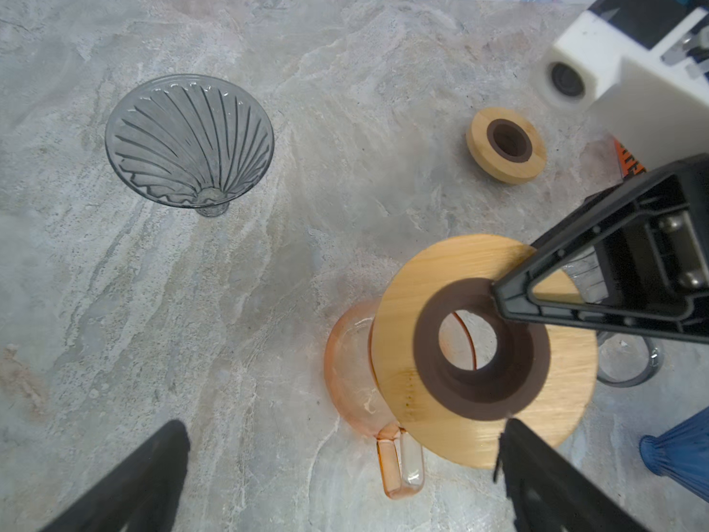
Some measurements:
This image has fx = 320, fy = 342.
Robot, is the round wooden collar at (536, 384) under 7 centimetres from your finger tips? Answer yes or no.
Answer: no
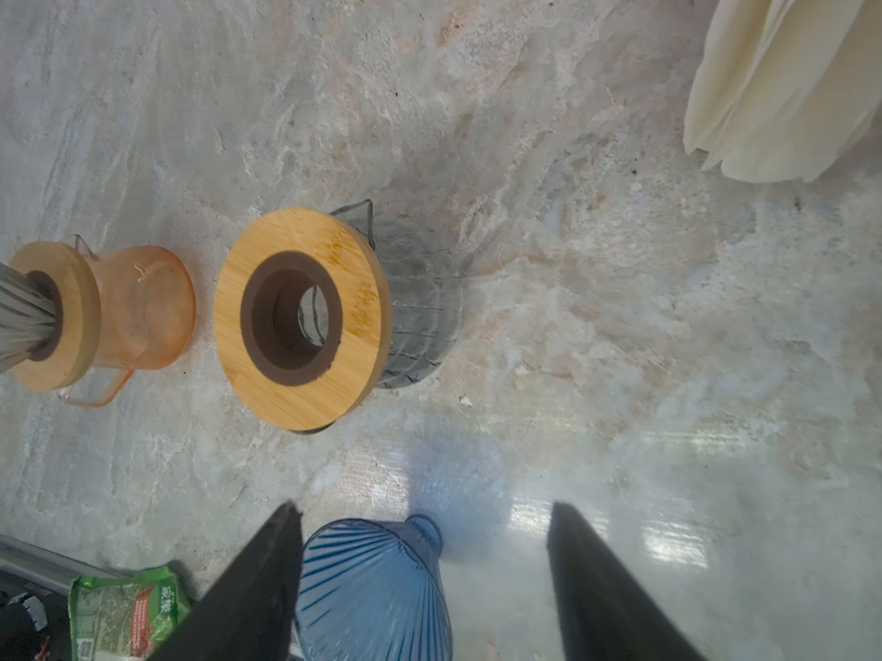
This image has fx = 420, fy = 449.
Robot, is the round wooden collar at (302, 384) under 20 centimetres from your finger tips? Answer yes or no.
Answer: yes
